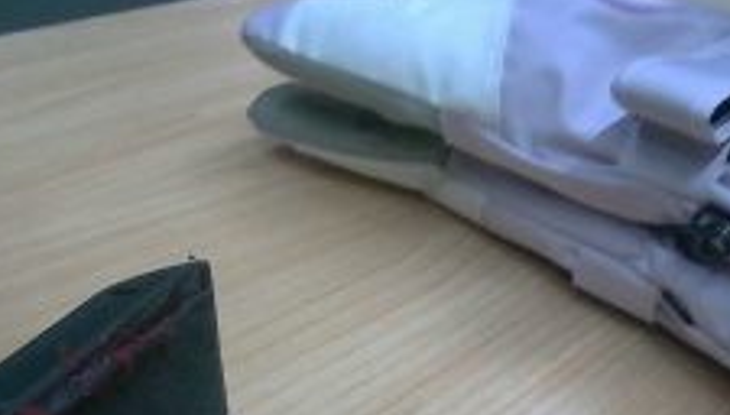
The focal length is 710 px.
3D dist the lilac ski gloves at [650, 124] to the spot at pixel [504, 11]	6.3 cm
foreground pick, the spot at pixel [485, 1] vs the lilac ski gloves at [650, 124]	the lilac ski gloves at [650, 124]
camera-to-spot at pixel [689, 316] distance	16.2 cm
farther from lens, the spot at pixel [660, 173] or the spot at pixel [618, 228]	the spot at pixel [618, 228]
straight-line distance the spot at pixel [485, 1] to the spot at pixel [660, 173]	8.2 cm
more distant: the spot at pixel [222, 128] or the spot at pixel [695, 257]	the spot at pixel [222, 128]
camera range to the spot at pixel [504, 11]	20.4 cm
